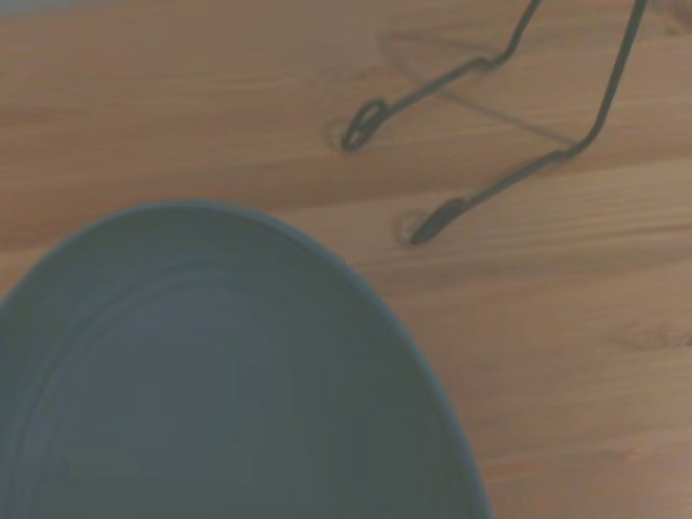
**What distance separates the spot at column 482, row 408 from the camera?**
0.340 meters

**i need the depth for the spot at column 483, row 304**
0.356 meters

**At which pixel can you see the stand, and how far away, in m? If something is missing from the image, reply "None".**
column 523, row 174, 0.376 meters

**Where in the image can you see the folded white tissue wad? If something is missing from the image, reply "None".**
None

